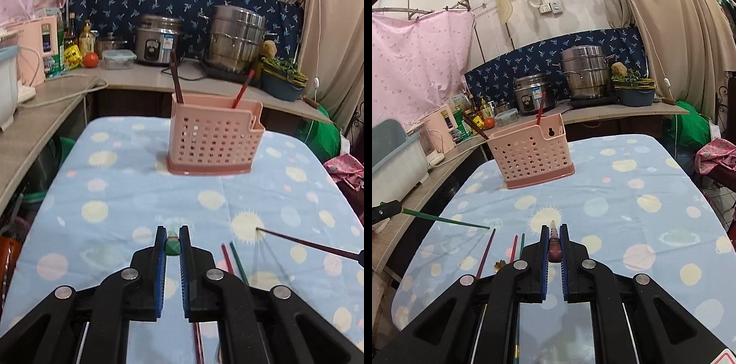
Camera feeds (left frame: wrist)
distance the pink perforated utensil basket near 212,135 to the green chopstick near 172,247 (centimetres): 30
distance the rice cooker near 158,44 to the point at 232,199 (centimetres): 84
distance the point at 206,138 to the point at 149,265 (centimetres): 33
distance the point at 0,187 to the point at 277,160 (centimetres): 60
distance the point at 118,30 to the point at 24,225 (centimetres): 118
